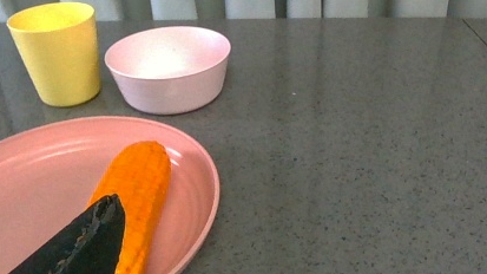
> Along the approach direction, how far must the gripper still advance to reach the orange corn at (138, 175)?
About 0.162 metres.
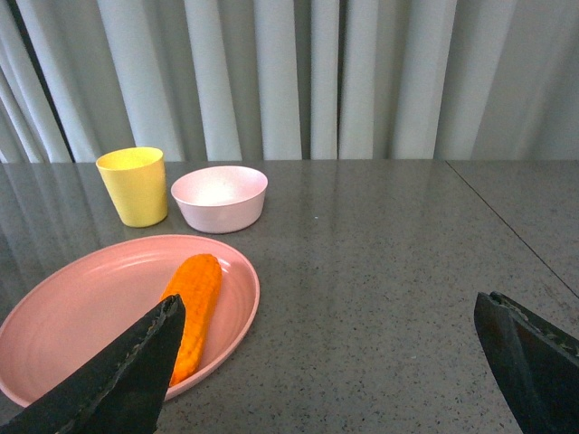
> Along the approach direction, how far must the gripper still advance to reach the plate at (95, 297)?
About 0.176 metres.
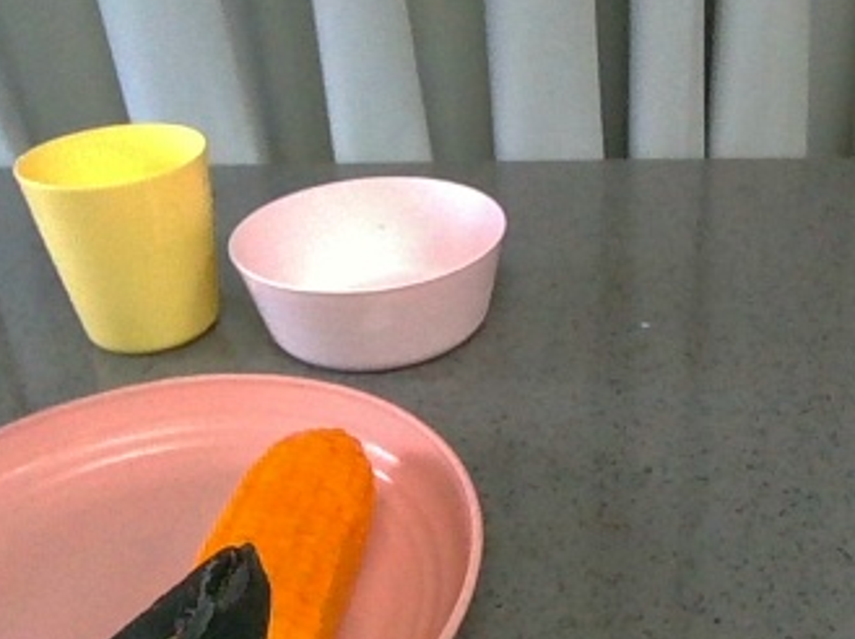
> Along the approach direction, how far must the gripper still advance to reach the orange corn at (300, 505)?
About 0.161 metres.
